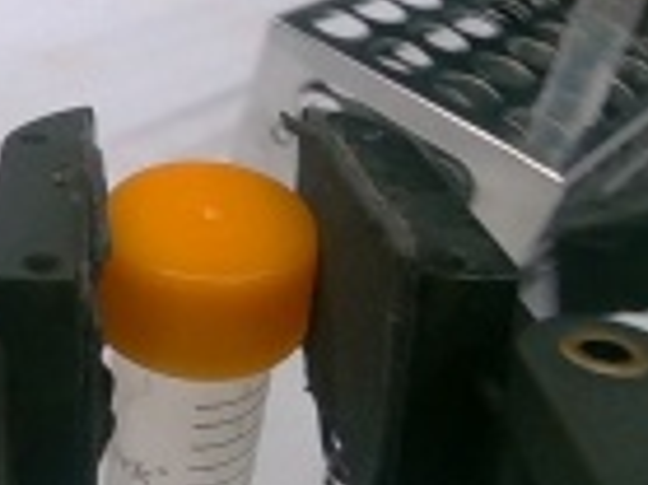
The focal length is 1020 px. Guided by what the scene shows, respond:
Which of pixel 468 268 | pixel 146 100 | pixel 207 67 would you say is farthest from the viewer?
pixel 207 67

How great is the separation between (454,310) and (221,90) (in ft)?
1.205

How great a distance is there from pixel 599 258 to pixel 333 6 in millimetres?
170

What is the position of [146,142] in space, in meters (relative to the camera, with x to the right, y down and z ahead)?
(-0.068, -0.038, 0.384)

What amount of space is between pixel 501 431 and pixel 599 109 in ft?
0.891

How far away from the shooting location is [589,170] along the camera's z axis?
319 millimetres

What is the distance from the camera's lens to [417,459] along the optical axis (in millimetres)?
74

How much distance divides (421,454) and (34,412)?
0.027m

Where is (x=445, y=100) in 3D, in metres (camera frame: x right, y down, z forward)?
(0.034, -0.042, 0.312)

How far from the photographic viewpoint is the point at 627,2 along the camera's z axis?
0.990ft

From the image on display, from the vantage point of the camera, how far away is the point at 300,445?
290 mm

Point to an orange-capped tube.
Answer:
(202, 394)

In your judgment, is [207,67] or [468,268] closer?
[468,268]

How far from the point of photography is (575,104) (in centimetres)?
32.0

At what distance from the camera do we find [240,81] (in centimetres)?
43.9

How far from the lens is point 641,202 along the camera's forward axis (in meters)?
0.206

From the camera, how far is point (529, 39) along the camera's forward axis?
0.361m
